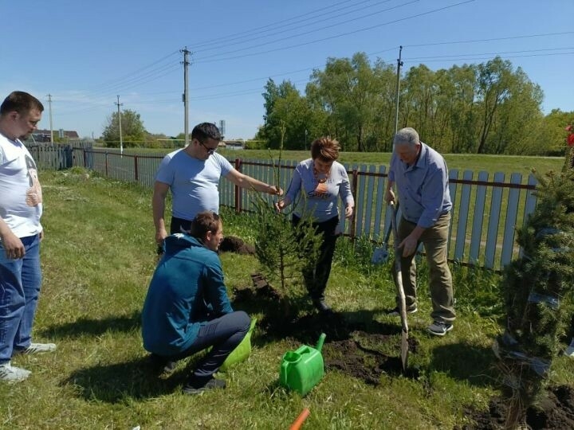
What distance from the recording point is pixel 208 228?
9.18 ft

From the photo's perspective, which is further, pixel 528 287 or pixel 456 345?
pixel 456 345

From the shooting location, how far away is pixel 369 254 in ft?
19.6

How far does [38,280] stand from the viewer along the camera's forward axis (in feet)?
10.6

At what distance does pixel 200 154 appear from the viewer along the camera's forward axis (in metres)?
3.47

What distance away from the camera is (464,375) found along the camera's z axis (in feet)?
10.4

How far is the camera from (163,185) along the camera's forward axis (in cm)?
349

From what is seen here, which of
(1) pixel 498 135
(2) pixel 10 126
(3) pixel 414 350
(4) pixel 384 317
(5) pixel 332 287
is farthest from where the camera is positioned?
(1) pixel 498 135

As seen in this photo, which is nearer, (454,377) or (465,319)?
(454,377)

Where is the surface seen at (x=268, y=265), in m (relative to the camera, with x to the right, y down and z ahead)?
(-0.17, 0.47, 3.74)

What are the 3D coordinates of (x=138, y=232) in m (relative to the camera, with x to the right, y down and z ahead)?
(-2.85, 0.33, 7.79)

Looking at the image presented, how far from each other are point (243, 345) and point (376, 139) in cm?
5433

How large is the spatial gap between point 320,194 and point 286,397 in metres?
1.89

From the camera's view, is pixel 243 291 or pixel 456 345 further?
pixel 243 291

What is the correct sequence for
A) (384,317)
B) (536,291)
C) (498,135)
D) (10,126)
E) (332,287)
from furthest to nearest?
(498,135)
(332,287)
(384,317)
(10,126)
(536,291)

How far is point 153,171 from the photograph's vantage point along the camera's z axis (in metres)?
14.2

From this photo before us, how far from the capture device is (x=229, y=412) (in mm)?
2643

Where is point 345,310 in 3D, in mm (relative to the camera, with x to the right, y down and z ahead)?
(633, 1038, 4395)

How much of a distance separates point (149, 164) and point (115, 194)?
1839 mm

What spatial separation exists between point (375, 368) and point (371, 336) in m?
0.54

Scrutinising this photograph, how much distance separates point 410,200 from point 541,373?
1880 mm

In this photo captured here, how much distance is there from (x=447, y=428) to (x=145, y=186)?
13554mm

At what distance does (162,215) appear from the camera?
3543 millimetres
